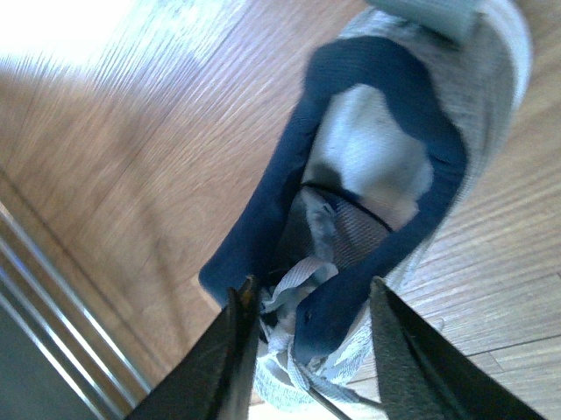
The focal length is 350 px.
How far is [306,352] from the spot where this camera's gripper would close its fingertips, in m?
0.025

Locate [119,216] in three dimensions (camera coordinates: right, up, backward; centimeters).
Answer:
(-17.6, -0.2, -38.3)

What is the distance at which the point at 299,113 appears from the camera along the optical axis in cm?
13.8

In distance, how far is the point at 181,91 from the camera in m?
0.262

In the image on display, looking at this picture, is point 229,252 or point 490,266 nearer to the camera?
point 229,252

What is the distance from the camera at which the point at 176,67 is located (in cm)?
25.4

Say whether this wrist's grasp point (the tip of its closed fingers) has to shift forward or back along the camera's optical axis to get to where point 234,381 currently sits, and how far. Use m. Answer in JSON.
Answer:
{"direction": "back", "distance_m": 0.035}

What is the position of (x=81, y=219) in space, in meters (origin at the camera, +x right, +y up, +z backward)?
(-0.242, -0.005, -0.425)

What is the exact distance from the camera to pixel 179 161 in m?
0.296

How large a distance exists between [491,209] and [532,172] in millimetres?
28

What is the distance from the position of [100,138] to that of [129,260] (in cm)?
15.2

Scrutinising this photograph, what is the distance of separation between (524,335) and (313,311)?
17.8 centimetres

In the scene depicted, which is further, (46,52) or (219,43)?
(46,52)

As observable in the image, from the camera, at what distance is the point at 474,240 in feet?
0.674

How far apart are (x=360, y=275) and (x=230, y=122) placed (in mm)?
177

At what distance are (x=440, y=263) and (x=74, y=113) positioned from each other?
0.345m

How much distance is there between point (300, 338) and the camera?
0.113 meters

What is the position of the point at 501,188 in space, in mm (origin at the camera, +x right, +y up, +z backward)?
(118, 14, -185)

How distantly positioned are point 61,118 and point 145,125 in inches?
4.60

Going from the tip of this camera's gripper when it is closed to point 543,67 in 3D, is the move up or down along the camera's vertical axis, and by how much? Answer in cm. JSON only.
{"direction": "up", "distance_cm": 8.6}

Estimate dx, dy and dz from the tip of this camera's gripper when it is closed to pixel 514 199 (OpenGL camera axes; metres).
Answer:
(0.116, 0.029, -0.082)

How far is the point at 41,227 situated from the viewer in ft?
1.554

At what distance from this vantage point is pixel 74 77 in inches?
12.13

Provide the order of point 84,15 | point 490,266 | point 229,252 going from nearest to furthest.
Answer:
1. point 229,252
2. point 490,266
3. point 84,15

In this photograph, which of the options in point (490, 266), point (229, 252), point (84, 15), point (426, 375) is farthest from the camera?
point (84, 15)

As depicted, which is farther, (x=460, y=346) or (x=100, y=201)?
(x=100, y=201)

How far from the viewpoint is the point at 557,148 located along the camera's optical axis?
0.541 ft
